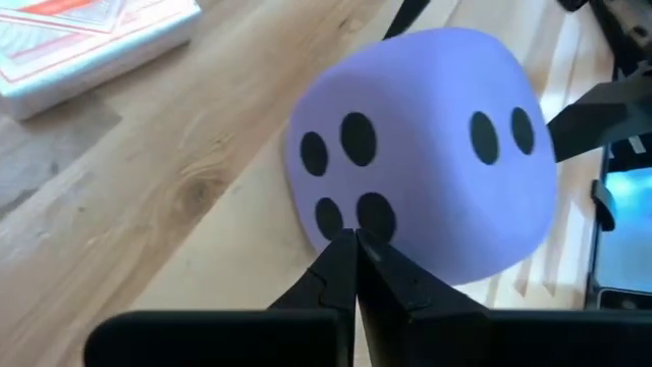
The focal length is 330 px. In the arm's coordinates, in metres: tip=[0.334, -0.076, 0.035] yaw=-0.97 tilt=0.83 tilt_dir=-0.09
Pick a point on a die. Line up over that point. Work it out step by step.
Die: pixel (428, 184)
Where the gripper would land: (294, 251)
Offset right in the image ≈ 0.002 m
Offset up in the image ≈ 0.015 m
Image right, in the arm's axes = (cos(yaw), sin(yaw)) = (cos(-0.97), sin(-0.97)) = (0.565, -0.825)
Image up, in the arm's axes = (-sin(yaw), cos(yaw)) = (0.825, 0.565)
Move = offset right × image right + offset up × image up = 0.002 × (0.565, -0.825) + 0.015 × (0.825, 0.565) = (0.014, 0.007) m
New position = tip + move = (0.334, -0.076) + (0.014, 0.007) = (0.348, -0.069) m
Length of the move = √(0.014² + 0.007²) = 0.016 m
Lined up already (within 0.02 m)? 0.016 < 0.02, so yes
